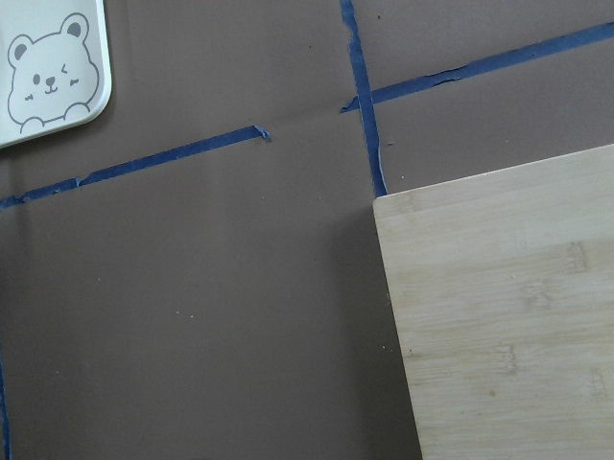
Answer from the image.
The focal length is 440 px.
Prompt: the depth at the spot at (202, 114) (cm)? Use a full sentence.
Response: Relative to the camera, the spot at (202, 114) sits at a depth of 37.2 centimetres.

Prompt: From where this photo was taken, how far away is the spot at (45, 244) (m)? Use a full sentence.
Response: The range from the camera to the spot at (45, 244) is 0.420 metres.

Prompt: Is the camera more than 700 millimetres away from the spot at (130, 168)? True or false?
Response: False

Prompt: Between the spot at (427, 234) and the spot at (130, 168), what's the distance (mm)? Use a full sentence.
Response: The estimated distance from the spot at (130, 168) to the spot at (427, 234) is 262 millimetres.

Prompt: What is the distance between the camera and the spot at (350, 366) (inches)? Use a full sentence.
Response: Looking through the camera, the spot at (350, 366) is about 12.9 inches away.

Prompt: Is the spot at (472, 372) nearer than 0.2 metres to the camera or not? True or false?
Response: False

